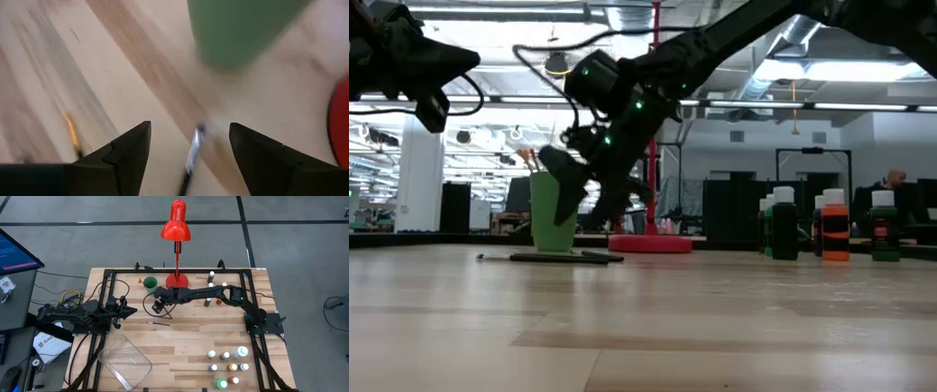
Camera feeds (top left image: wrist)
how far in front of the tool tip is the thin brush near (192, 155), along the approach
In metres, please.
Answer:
0.023 m
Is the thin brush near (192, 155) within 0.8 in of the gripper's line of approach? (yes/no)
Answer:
No
